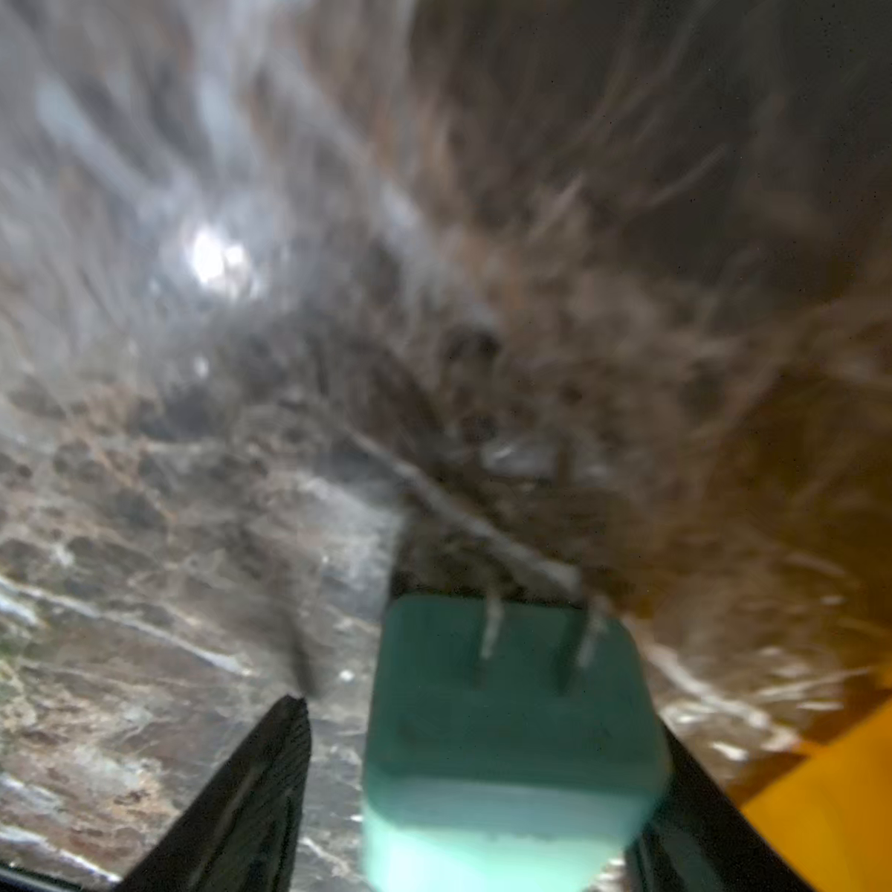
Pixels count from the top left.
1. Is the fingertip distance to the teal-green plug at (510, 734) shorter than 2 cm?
Nope.
